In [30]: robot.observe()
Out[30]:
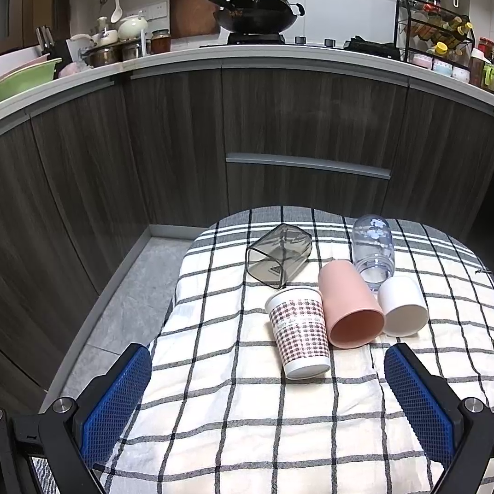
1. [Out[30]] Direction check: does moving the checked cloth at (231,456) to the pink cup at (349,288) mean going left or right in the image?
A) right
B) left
A
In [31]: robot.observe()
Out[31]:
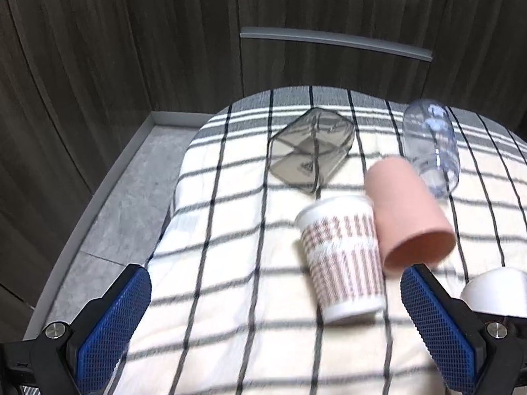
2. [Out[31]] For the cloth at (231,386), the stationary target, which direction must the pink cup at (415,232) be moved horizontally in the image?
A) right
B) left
B
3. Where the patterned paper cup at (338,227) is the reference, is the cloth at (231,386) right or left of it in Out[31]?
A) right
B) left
B
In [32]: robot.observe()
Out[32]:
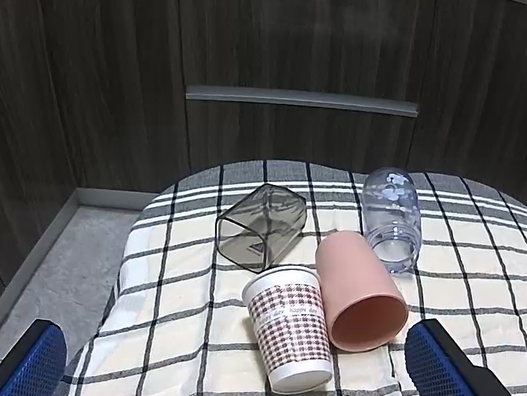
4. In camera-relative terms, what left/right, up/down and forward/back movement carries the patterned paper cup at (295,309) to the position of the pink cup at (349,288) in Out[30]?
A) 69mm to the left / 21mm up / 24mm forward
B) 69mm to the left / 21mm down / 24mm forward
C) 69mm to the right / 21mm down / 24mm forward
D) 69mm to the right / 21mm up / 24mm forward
D
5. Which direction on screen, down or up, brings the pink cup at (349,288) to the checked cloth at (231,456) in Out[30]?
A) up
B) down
B
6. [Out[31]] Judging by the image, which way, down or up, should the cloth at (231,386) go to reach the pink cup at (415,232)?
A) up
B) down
A
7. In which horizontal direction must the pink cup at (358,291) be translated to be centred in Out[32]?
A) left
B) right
A
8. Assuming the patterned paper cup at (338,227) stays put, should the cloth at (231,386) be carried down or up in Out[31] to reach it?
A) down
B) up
B
